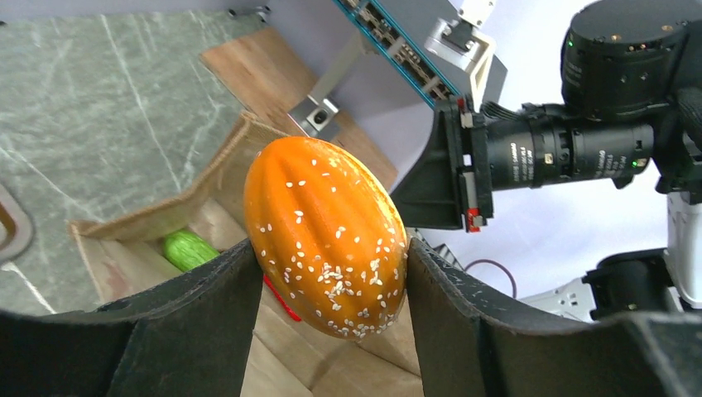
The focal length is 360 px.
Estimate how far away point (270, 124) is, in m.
0.66
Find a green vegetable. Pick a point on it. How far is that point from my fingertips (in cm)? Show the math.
Where the fingertips would meet: pixel (335, 242), depth ≈ 14.9 cm
Green vegetable: pixel (189, 248), depth ≈ 42.8 cm
Forward = object depth − fingertip depth = 42.8 − 14.9 = 27.9 cm
Right of the fingertips ≈ -18.7 cm
Down from the fingertips ≈ 4.0 cm
Straight-line distance = √(forward² + right² + down²) = √(27.9² + (-18.7)² + 4.0²) = 33.8 cm
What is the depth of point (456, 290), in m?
0.09
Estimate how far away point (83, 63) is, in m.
0.49
